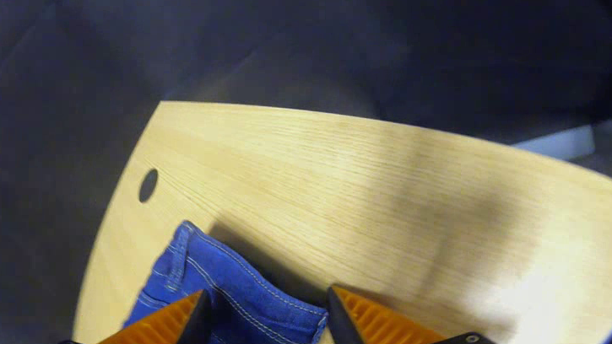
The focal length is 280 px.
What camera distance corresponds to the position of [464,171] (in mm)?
129

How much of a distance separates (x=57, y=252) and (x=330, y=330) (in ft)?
1.602

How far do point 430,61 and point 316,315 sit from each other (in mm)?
457

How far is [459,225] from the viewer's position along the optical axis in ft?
0.392

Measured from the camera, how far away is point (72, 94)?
27.3 centimetres

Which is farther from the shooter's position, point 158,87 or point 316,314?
point 158,87

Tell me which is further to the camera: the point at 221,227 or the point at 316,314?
the point at 221,227

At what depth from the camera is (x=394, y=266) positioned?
128 millimetres

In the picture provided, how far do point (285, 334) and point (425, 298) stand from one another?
7.3cm

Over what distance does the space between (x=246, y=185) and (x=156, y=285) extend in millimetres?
112

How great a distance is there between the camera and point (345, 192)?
0.533 ft

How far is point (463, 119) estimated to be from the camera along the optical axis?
1.603ft

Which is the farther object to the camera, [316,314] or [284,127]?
[284,127]

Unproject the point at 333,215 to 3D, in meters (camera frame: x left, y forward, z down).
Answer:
(-0.017, 0.160, 0.029)

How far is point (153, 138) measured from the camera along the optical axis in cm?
36.2

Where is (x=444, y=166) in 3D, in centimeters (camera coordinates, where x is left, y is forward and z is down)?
(-7.7, 13.6, -0.4)

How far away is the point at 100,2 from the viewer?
227 mm

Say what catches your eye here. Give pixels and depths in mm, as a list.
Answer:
- table (393,191): 146 mm
- waist (250,318): 119 mm
